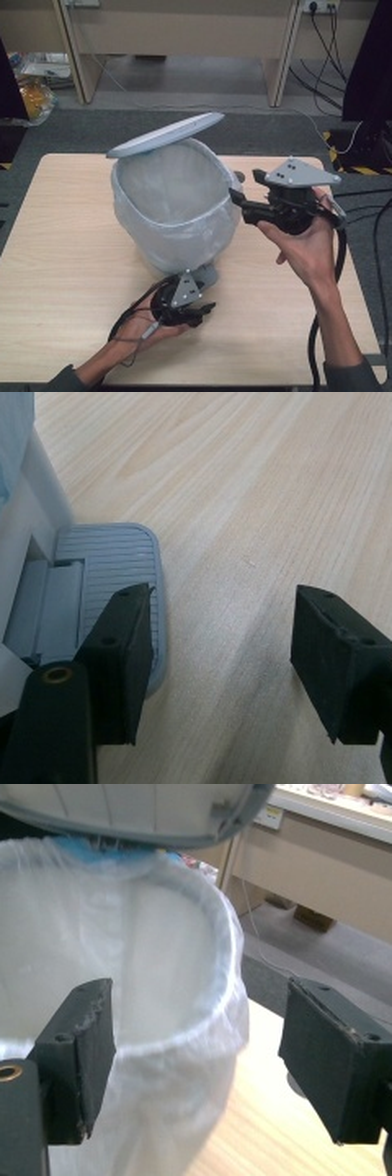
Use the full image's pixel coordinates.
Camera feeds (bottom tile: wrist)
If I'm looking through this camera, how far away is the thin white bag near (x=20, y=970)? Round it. Around 31 cm.
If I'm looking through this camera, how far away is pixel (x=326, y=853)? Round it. Around 143 cm.
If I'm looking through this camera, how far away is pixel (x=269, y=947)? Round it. Around 189 cm.
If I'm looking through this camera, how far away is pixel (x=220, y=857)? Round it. Around 168 cm.
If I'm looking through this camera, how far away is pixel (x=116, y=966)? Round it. Around 33 cm.
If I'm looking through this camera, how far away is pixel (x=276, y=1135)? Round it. Around 39 cm.
